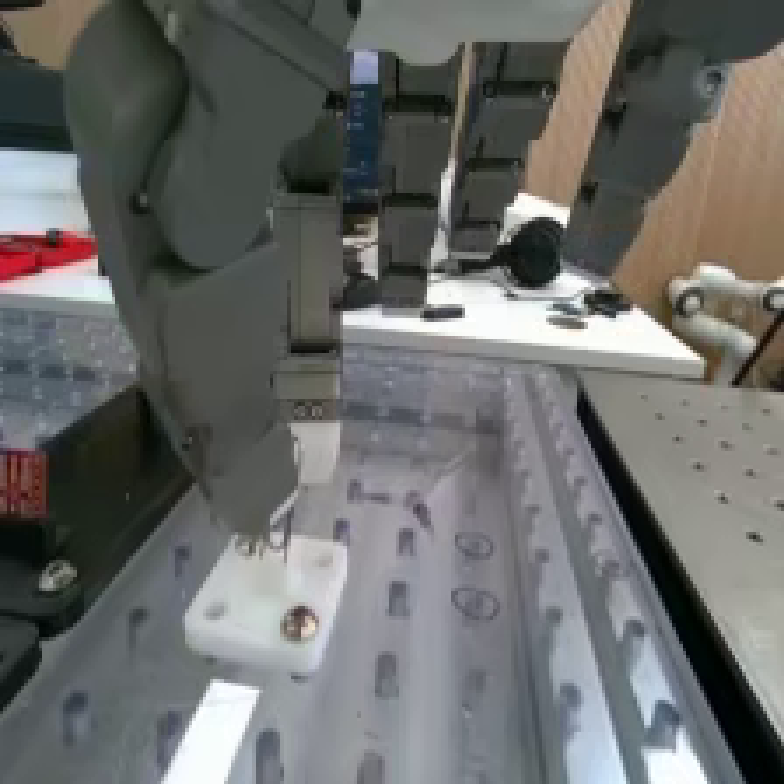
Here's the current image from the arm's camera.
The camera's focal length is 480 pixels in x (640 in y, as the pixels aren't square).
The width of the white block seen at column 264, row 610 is 0.04 m.
